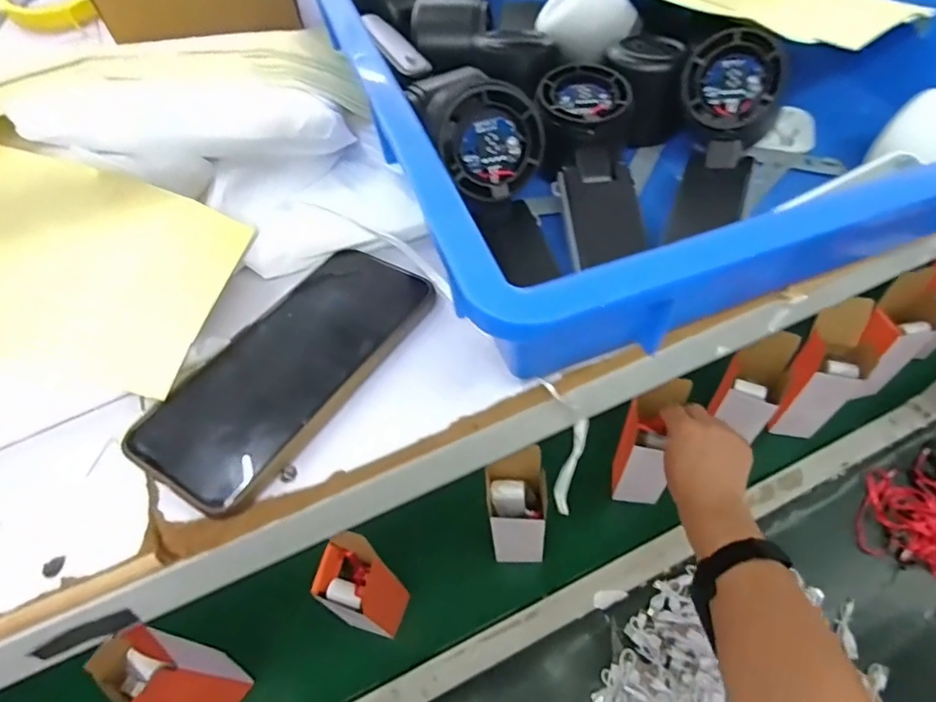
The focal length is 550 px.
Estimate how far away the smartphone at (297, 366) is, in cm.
28.9
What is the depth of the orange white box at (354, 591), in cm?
64.1
